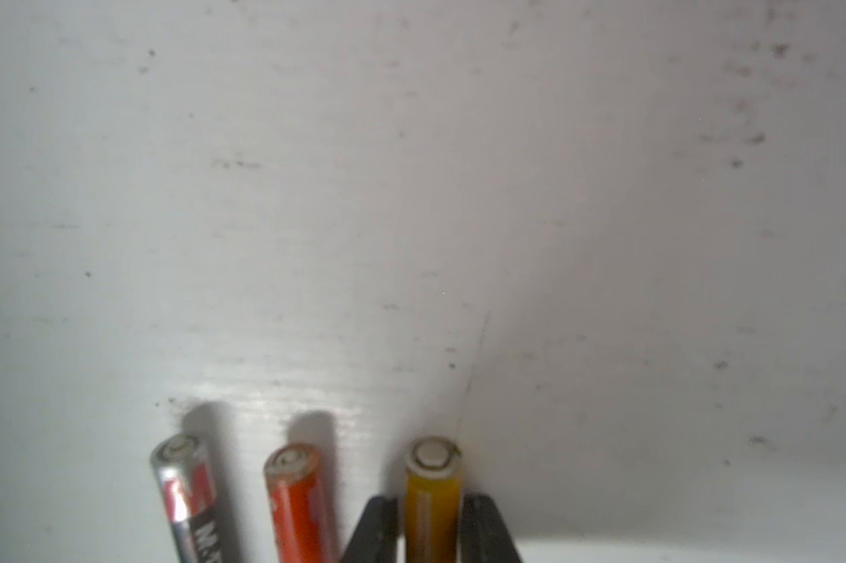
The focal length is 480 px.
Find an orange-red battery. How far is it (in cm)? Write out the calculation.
Location: (303, 530)
Endpoints: (276, 547), (334, 537)
Span in pixels = sqrt((334 - 276)^2 + (547 - 537)^2) = 59 px
Actual span ≈ 1.1 cm
Depth = focal length * actual span / span in pixels = 480 * 1.1 / 59 = 8.9 cm
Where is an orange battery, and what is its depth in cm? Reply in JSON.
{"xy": [432, 459], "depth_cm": 8.7}
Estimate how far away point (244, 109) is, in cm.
7.8
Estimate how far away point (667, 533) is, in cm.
9.2
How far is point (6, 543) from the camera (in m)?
0.112
